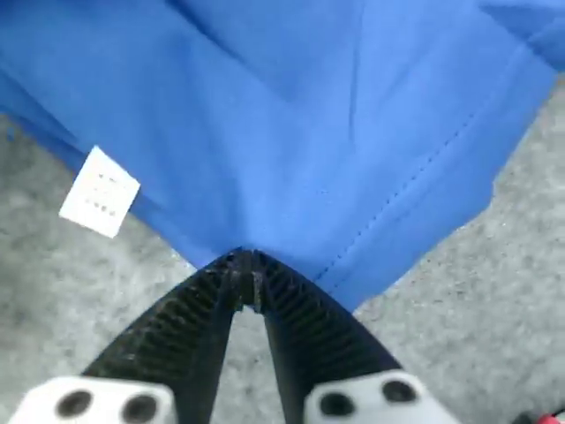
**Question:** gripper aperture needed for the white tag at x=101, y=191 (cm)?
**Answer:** 1.9cm

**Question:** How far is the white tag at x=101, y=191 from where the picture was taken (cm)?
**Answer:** 13.4cm

